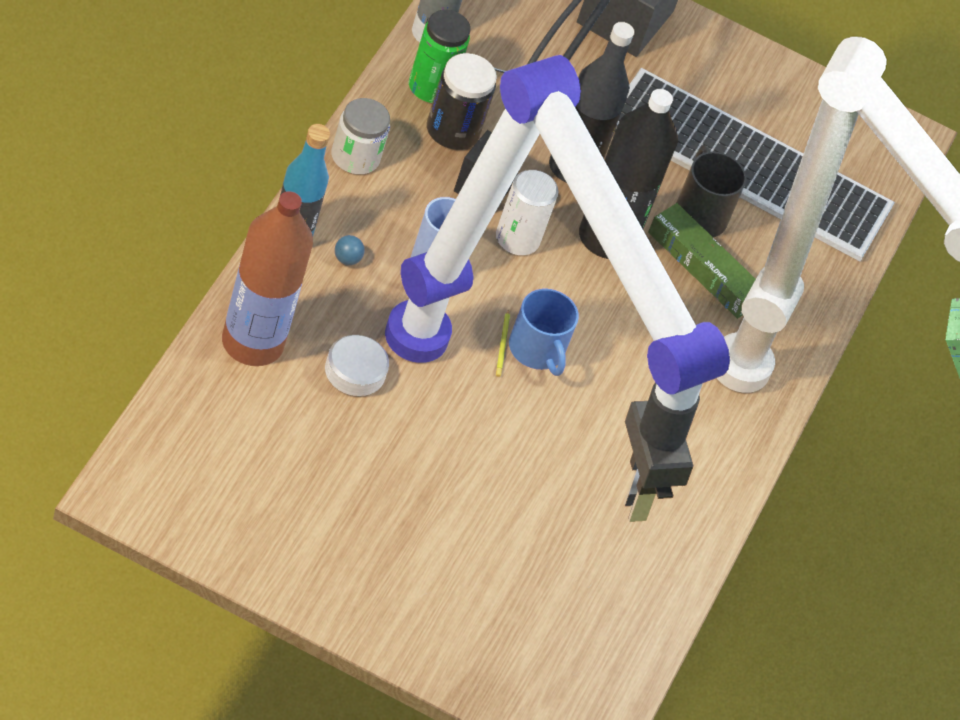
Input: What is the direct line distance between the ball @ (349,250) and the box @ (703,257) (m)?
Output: Around 0.52 m
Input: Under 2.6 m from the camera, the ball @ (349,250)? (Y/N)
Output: N
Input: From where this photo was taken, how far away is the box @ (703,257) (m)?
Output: Around 4.83 m
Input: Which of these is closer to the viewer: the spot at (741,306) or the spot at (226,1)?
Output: The spot at (741,306)
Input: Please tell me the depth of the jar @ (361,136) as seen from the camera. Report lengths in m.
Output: Around 4.77 m
